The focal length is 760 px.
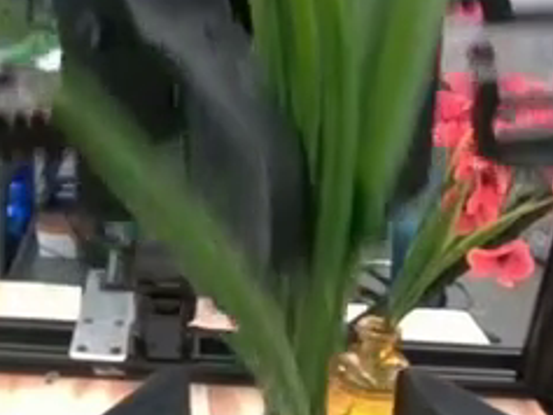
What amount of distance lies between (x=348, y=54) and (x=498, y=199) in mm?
357

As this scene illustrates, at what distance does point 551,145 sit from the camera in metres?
0.186

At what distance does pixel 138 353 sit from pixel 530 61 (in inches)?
21.82

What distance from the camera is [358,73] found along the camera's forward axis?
0.100m

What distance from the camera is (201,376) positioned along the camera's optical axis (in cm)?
67.7

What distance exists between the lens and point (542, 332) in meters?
0.714

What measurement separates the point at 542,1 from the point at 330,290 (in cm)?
10.5

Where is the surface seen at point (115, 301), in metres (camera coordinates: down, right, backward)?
(0.095, -0.163, -0.747)

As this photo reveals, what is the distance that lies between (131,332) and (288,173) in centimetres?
62.1

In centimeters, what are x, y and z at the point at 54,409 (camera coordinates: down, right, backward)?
(16.8, -18.5, -60.7)

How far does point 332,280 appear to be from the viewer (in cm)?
10.0

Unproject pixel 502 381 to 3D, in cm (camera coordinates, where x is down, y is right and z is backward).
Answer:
(16.8, 21.6, -72.9)

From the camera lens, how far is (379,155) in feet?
0.328

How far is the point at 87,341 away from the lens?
2.208 ft

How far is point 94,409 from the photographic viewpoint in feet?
2.017

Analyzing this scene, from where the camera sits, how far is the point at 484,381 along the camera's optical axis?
0.726 meters
